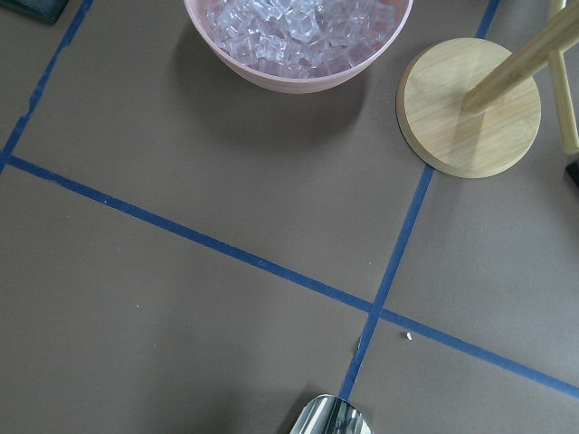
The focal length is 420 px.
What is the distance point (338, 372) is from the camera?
1.309 feet

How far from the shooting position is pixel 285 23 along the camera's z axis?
38.7 cm

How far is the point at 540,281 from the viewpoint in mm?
418

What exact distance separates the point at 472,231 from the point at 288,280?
0.633 ft

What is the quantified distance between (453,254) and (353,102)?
7.31 inches

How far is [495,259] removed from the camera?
420 millimetres

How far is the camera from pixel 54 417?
38.3 centimetres

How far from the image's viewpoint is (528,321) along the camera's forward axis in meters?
0.412

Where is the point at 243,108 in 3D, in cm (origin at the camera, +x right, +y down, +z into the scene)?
(-4.8, -11.1, 43.1)

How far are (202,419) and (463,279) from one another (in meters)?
0.285

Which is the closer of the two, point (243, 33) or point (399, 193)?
point (243, 33)

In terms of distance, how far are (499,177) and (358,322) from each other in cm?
20.8

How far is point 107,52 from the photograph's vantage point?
433mm

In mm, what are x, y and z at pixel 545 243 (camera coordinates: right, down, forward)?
(259, 28, 424)

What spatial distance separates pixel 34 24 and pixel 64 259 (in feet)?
0.814

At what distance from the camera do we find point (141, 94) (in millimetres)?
428

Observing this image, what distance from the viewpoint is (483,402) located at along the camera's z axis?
0.400 metres

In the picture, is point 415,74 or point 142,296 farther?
point 415,74

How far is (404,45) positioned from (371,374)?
340 millimetres

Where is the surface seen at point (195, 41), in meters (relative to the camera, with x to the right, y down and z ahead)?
(-0.099, -0.183, 0.439)
